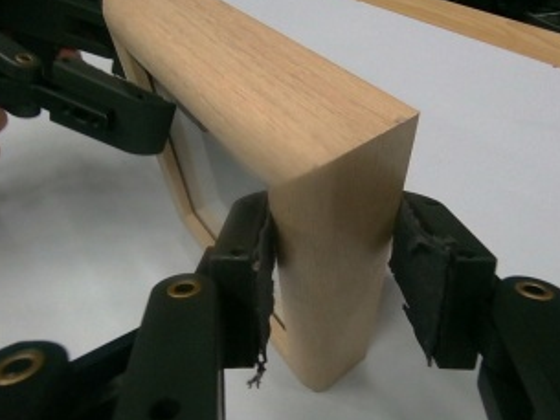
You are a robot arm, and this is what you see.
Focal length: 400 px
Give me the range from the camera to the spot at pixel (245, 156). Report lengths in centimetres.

8.0

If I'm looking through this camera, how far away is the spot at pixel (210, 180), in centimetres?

15.6

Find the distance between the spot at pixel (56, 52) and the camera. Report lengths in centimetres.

18.2

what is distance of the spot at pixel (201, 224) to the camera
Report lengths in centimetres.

19.8

